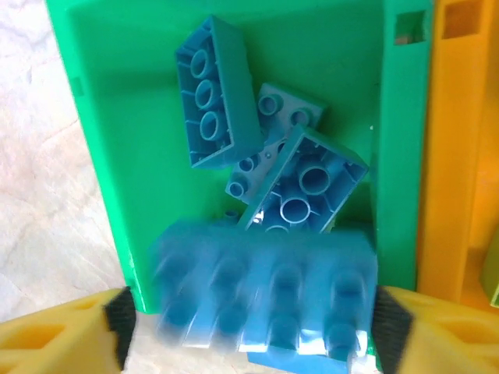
the green bin at 327,47 fingertip range = 12 cm.
the blurred blue brick at 265,296 depth estimate = 9 cm.
